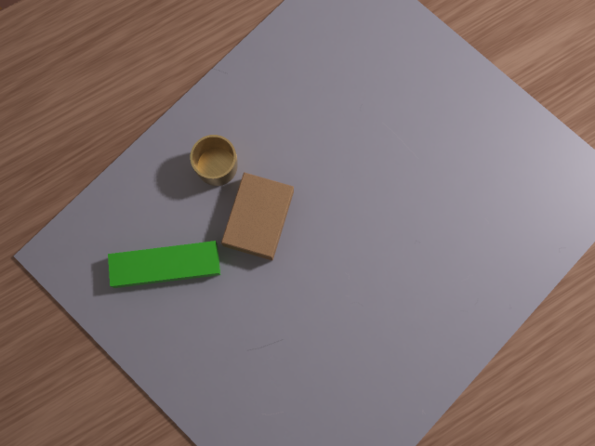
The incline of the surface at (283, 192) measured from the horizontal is 0 degrees.
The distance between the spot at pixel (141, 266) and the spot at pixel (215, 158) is 4 in.
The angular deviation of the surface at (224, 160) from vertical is 90 degrees.
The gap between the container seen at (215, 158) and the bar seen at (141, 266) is 2 in.
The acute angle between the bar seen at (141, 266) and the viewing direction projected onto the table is 82 degrees.
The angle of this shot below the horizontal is 78 degrees.
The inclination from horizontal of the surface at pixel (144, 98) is 0 degrees.
